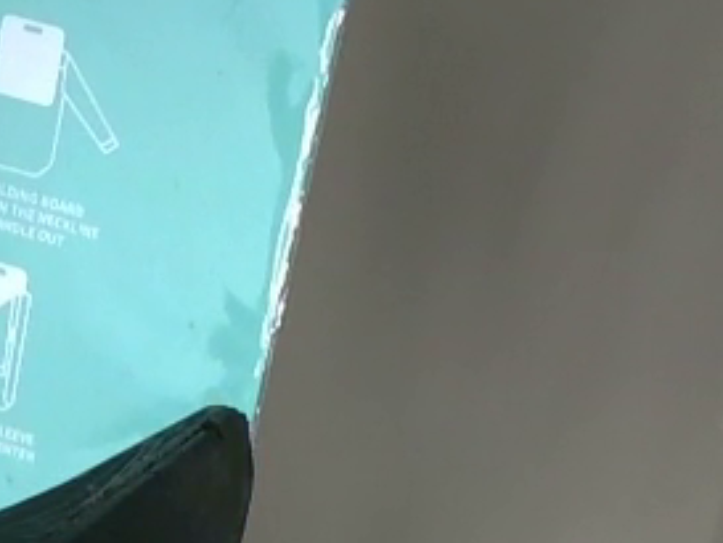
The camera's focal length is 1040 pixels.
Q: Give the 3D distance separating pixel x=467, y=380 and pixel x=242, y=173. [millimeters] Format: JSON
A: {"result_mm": 87}
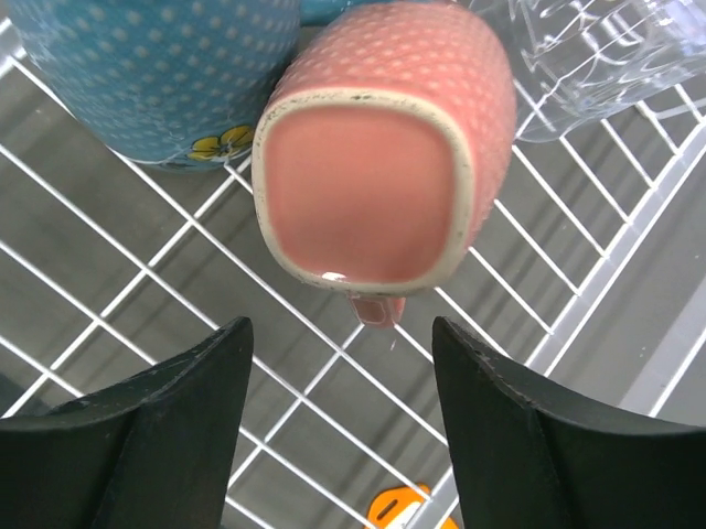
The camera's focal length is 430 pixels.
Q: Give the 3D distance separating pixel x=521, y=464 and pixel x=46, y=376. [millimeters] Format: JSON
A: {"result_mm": 176}
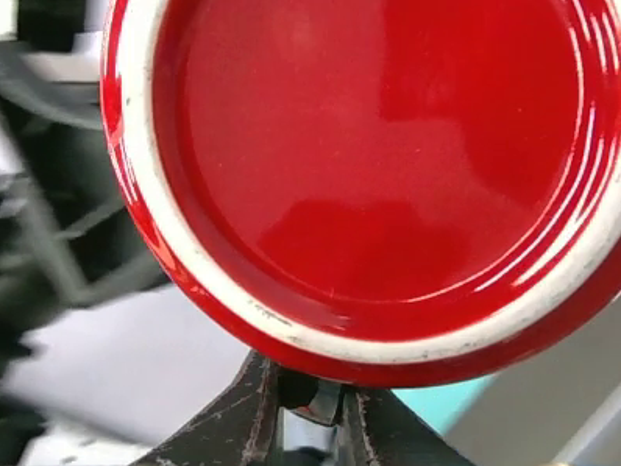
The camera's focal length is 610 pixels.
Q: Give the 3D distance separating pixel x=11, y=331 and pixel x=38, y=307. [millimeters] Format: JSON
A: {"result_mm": 32}
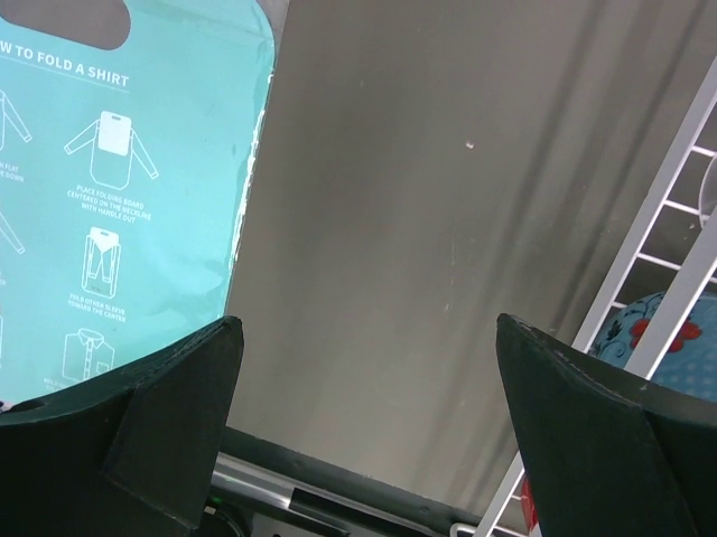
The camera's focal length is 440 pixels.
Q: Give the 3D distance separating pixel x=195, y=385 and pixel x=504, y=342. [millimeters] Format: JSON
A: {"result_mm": 92}
